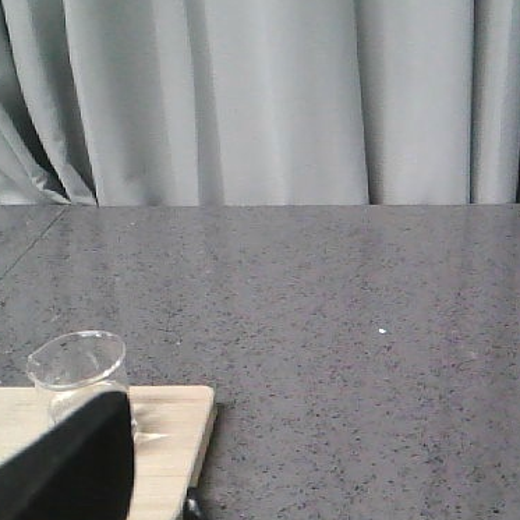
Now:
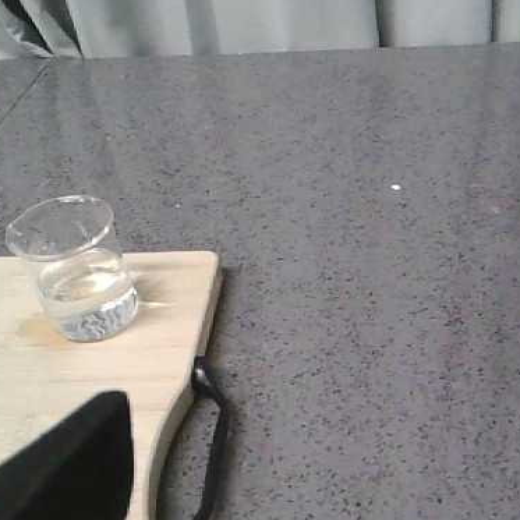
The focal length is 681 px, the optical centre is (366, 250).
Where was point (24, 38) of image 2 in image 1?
[46, 186]
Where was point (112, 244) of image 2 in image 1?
[121, 377]
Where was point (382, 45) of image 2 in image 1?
[372, 202]
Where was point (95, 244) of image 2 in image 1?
[106, 376]
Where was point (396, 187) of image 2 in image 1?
[382, 331]
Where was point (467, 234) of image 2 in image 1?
[447, 377]
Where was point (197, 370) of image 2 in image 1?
[189, 500]
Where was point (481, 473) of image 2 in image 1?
out of view
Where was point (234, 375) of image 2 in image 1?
[224, 507]
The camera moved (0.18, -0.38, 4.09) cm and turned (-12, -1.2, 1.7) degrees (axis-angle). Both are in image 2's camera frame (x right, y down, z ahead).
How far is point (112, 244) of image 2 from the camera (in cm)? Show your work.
Same point in image 1: (121, 377)
Lens distortion: small
Without the rotation = (121, 377) rotated by (12, 1.2, -1.7) degrees = (143, 239)
Parallax in x = 143 - 112 = 31 px
Pixels from centre = 143 - 366 = -223 px
Depth = (focal length * move right - pixels from centre * move ahead) / parallax = (681 * 0.18 - (-223) * 4.09) / 31 = (122.58 - (-912.07)) / 31 = 1034.65 / 31 = 33.4 cm
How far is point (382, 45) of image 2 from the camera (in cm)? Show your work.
Same point in image 1: (372, 202)
Lens distortion: small
Without the rotation = (372, 202) rotated by (12, 1.2, -1.7) degrees = (383, 54)
Parallax in y = 54 - 45 = 9 px, too small to triangulate
Depth by eye ≈ 68.1 cm
